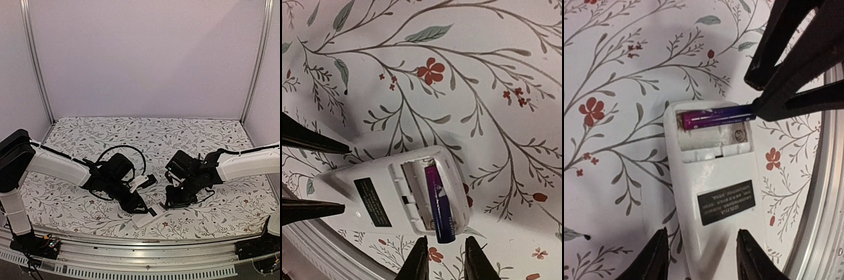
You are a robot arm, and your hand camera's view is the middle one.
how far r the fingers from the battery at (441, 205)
My estimate: 22 mm.
